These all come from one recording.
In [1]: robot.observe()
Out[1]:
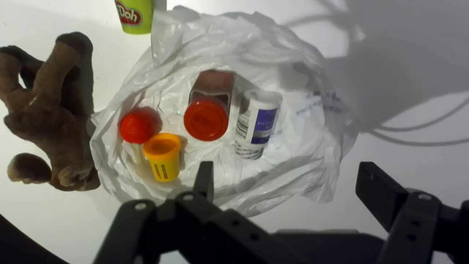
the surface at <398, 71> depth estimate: 34 cm
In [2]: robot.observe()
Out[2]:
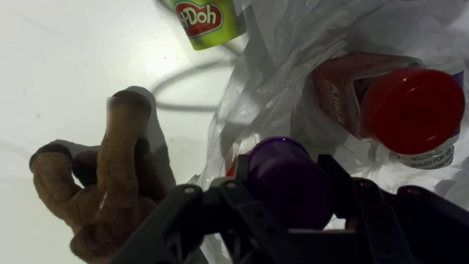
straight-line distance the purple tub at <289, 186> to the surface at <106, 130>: 14 cm
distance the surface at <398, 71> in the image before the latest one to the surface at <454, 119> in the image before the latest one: 12 cm
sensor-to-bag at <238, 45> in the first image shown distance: 27 cm
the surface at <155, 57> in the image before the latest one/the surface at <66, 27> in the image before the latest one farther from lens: the surface at <66, 27> in the image before the latest one
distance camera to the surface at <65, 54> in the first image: 31 cm
